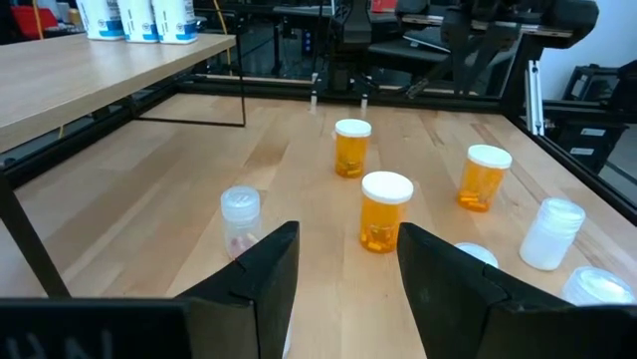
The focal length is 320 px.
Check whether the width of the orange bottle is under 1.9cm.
no

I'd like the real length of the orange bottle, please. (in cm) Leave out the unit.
8

